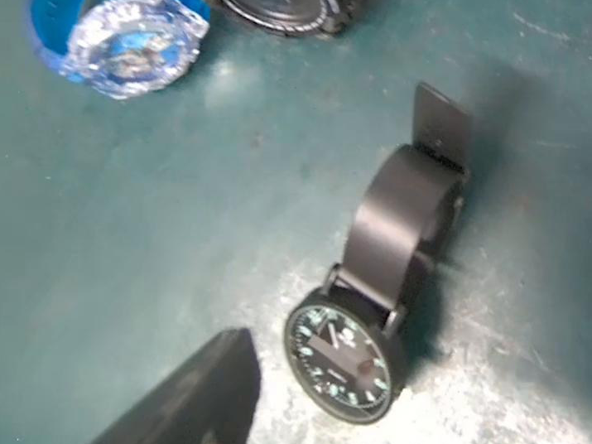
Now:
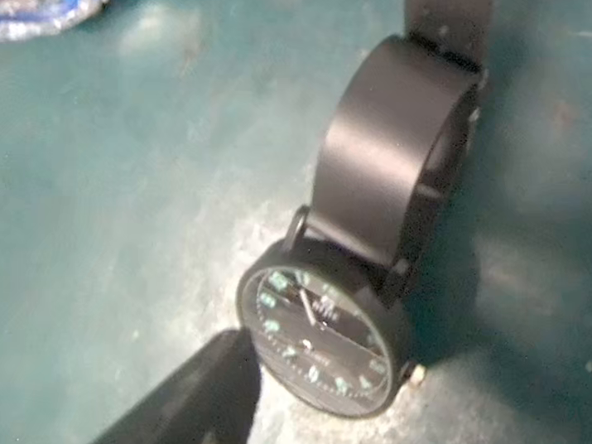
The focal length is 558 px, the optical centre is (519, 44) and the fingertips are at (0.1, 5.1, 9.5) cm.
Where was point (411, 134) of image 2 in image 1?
[413, 215]
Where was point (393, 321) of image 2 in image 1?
[393, 350]
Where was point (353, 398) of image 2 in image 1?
[361, 409]
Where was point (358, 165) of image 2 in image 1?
[375, 236]
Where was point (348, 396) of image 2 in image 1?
[357, 407]
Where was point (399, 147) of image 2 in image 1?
[404, 224]
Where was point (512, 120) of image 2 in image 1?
[488, 205]
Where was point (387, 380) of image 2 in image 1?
[385, 395]
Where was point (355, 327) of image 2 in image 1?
[367, 353]
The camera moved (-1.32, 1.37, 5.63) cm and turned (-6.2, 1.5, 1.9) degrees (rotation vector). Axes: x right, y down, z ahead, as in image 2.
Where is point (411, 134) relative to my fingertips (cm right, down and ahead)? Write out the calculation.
Match in image 1: (413, 215)
Lens distortion: small, but non-square pixels can throw off triangulation
Depth ≈ 10.8 cm
Right of the camera = (x − centre x) × depth ÷ focal length = (411 − 519) × 10.8 ÷ 558 = -2.1 cm
Down from the camera = (y − centre y) × depth ÷ focal length = (134 − 44) × 10.8 ÷ 558 = 1.7 cm
From the fingertips = (right, down, depth) − fingertips = (-2.1, 1.7, 10.8) − (0.1, 5.1, 9.5) = (-2.2, -3.4, 1.3) cm
Between the fingers? no
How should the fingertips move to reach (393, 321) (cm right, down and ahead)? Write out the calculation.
Match in image 1: (393, 350)
Lens distortion: small, but non-square pixels can throw off triangulation
Depth ≈ 11.4 cm
Right of the camera ≈ -2.6 cm
Down from the camera ≈ 5.3 cm
From the fingertips = (right, down, depth) − fingertips = (-2.6, 5.3, 11.4) − (0.1, 5.1, 9.5) = (-2.7, 0.2, 1.9) cm
Between the fingers? no
